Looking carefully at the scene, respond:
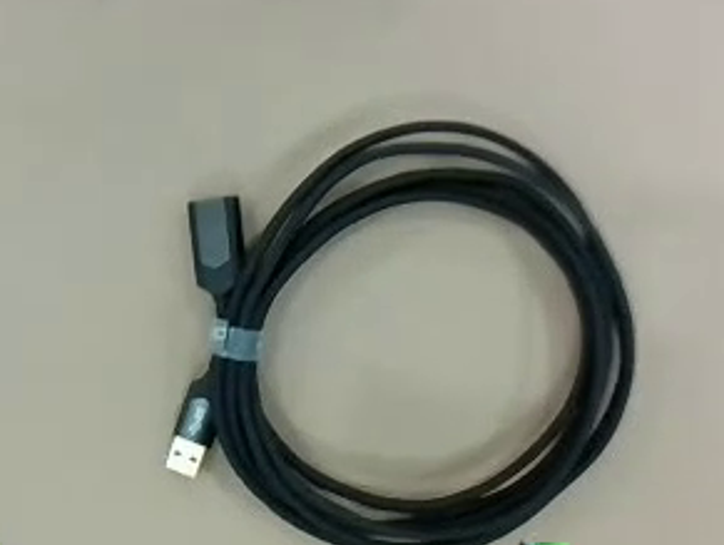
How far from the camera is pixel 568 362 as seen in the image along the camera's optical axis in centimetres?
33.6

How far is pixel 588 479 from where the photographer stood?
0.341m

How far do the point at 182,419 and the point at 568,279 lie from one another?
0.148 meters

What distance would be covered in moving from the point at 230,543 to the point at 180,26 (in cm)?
19.0

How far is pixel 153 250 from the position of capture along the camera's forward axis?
312 millimetres

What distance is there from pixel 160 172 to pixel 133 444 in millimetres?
98

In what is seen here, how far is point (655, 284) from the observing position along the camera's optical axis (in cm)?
33.9

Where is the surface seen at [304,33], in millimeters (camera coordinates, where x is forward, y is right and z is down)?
(315, -19, -85)

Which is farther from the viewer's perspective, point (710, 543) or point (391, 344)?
point (710, 543)

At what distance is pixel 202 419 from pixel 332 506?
0.187ft

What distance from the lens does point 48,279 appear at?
0.308 meters

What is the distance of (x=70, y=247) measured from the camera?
30.8cm

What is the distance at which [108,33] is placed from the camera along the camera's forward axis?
30.5 cm

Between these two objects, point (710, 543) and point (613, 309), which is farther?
point (710, 543)

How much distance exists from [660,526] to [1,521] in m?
0.261

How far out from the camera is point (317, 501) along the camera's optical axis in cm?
31.8

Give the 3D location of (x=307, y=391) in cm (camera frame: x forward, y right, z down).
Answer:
(32.3, -1.9, 4.3)

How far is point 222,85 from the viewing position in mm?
312

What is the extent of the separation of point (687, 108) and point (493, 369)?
12.8 cm

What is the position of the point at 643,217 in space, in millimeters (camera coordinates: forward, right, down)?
(337, 108, -22)

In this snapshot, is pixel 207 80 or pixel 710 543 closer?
pixel 207 80
